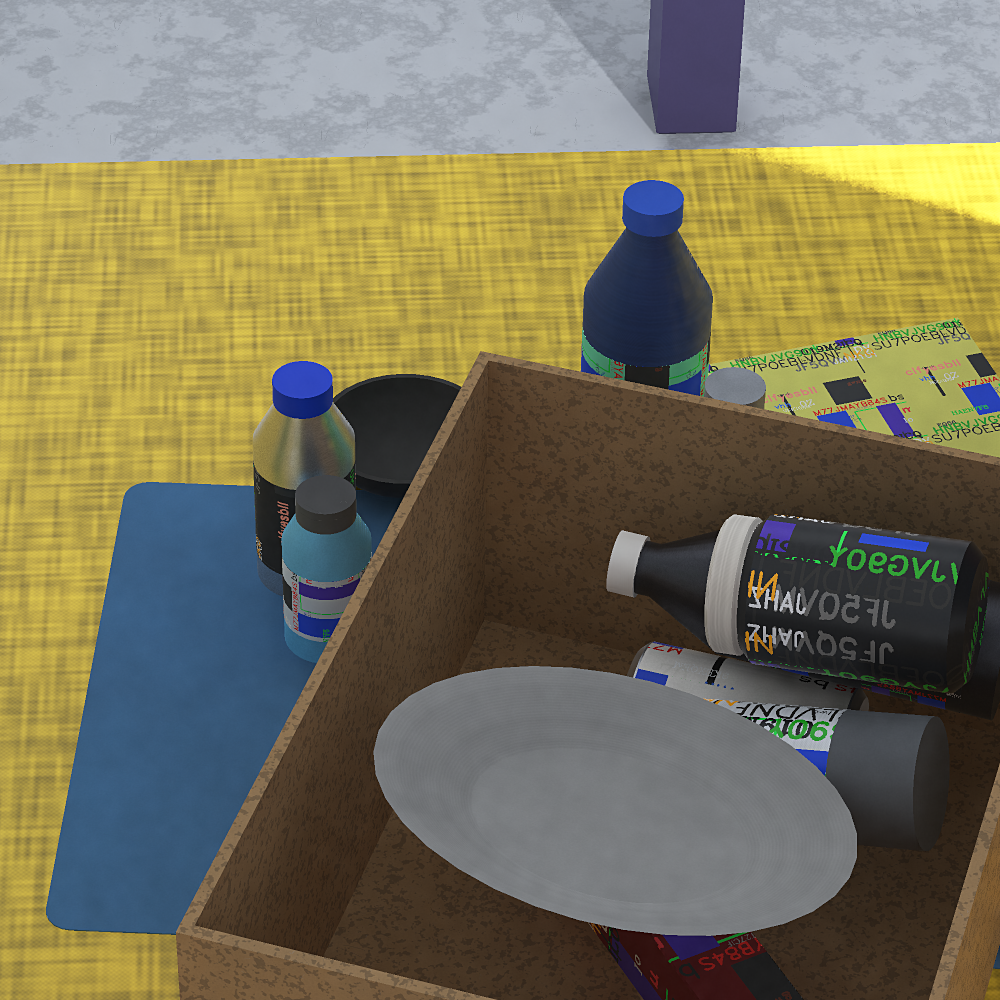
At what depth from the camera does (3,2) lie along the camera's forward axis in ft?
11.193

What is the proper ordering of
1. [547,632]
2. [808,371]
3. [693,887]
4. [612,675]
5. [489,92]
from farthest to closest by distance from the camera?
[489,92] > [808,371] > [547,632] > [612,675] > [693,887]

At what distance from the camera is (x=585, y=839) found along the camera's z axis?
5.019 ft

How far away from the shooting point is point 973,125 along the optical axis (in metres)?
3.279

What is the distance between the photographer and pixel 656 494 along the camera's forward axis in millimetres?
1756

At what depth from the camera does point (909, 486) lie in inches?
67.13

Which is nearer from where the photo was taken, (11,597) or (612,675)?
(612,675)

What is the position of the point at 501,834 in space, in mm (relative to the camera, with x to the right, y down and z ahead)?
(1, 140, 1520)

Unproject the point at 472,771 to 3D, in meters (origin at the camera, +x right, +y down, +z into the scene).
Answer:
(-0.012, 0.117, 1.559)

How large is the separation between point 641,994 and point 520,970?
5.7cm

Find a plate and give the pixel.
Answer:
[615, 800]

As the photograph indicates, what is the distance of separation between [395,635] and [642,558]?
0.130 metres

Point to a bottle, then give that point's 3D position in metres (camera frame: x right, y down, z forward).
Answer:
[321,562], at (-0.088, 0.031, 1.779)

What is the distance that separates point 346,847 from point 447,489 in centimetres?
17.7

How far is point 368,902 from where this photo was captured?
1692mm

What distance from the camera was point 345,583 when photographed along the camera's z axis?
178.9 centimetres

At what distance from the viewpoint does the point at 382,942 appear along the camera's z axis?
5.487ft

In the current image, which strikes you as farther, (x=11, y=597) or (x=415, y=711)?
(x=11, y=597)

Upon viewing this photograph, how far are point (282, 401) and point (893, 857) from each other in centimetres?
37.3
